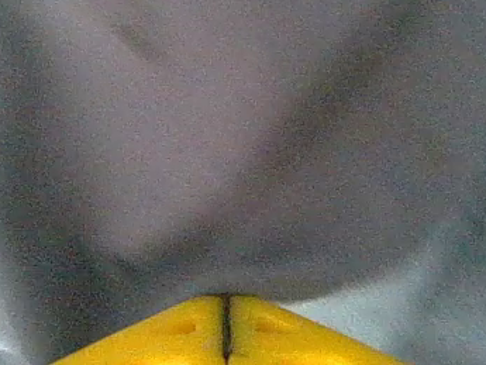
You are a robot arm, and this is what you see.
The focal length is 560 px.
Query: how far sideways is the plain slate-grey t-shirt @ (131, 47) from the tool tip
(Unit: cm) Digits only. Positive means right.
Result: -2.0
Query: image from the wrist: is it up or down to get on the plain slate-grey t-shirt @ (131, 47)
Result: up
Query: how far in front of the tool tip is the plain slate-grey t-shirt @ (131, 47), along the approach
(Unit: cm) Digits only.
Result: 4.4
